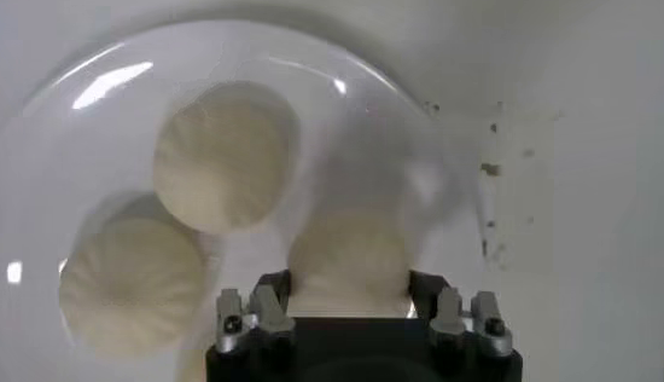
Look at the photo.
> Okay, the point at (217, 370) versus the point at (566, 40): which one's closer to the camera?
the point at (217, 370)
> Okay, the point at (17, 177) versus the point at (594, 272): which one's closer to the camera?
the point at (17, 177)
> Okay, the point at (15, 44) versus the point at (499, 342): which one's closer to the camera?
the point at (499, 342)
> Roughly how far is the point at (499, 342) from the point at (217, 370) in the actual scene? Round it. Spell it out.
ten centimetres
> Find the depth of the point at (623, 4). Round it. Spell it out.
twenty-eight centimetres
